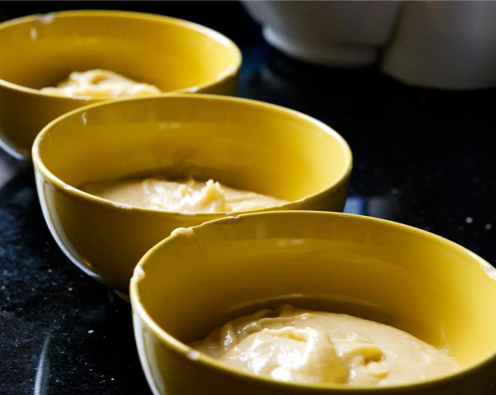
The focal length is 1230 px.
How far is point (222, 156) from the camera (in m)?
0.648
